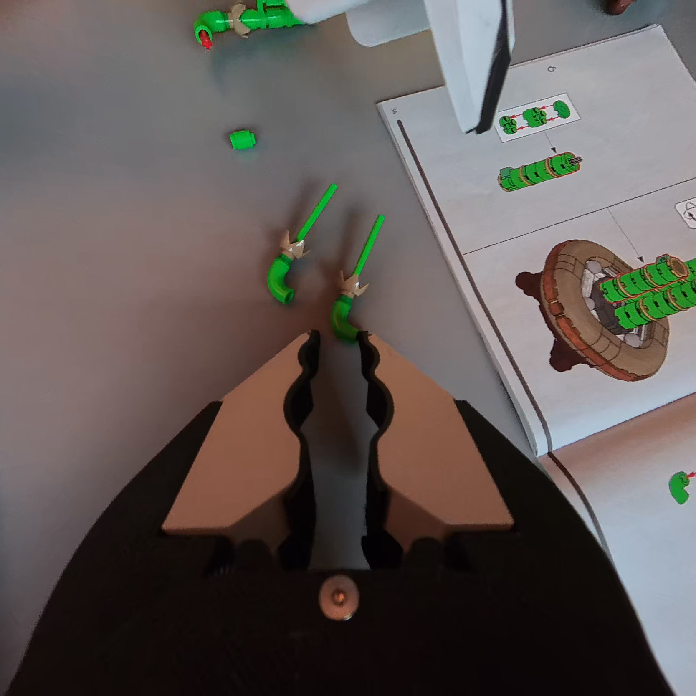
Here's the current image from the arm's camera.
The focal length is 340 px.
Point [91, 107] and point [186, 457] differ in depth, and the closer of them is point [186, 457].
From the lens, point [333, 231] is about 169 millimetres away.
From the viewpoint of this photo, point [652, 148] is 189 millimetres away.
The actual distance between point [472, 365] and point [333, 231] is close to 93 millimetres.
The range from the camera to point [626, 3] is 202 millimetres.
The image puts point [668, 200] at a depth of 181 millimetres.
